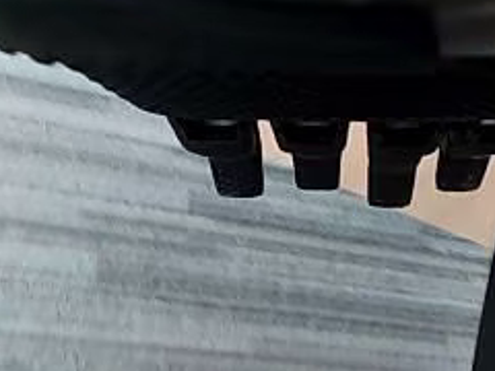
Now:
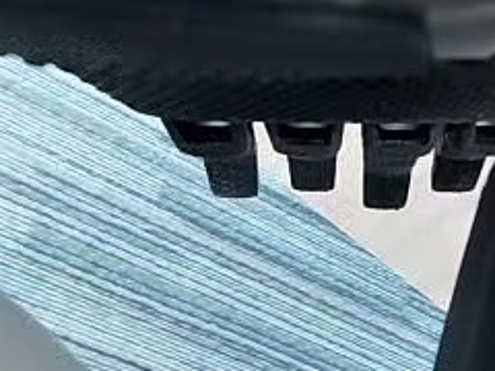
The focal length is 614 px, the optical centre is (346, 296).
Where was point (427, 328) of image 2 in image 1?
[451, 250]
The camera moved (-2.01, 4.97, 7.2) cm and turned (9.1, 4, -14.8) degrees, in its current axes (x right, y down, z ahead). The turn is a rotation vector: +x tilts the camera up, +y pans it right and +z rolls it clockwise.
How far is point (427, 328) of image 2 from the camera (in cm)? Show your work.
Match in image 1: (451, 250)
Lens distortion: small
Corrected for the turn = (451, 250) rotated by (-9.1, -4, 14.8) degrees = (404, 369)
Shift in y = 369 − 328 = 41 px
Pixels from centre = 369 − 296 = 73 px
Depth = (focal length × move down − pixels from centre × move ahead) ÷ shift = (614 × 4.97 − 73 × 7.2) ÷ 41 = (3051.58 − 525.6) ÷ 41 = 2525.98 ÷ 41 = 61.6 cm
